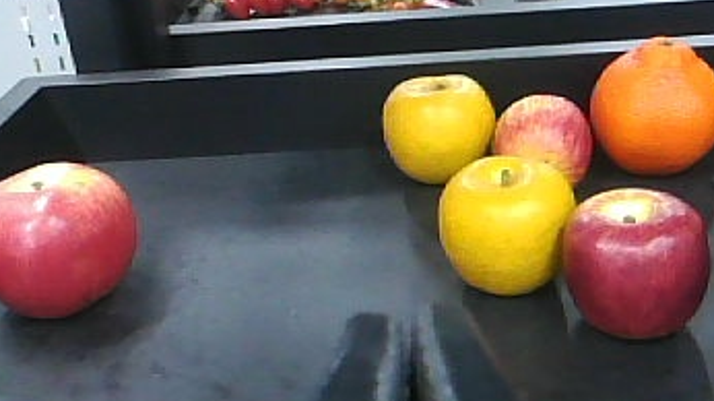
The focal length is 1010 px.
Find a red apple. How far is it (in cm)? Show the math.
Pixel: (636, 259)
Opposite edges: (636, 189), (636, 337)
Size in pixels = 337 − 189 = 148 px
True size ≈ 8.3 cm
Depth = focal length × true size ÷ size in pixels = 1010 × 8.3 ÷ 148 = 56.6 cm
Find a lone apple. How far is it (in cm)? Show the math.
Pixel: (54, 240)
Opposite edges: (22, 172), (88, 305)
Size in pixels = √((88 − 22)² + (305 − 172)²) = 148 px
True size ≈ 9.1 cm
Depth = focal length × true size ÷ size in pixels = 1010 × 9.1 ÷ 148 = 62.1 cm
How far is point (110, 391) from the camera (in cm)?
56.6
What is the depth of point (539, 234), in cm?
58.6
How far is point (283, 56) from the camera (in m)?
0.926
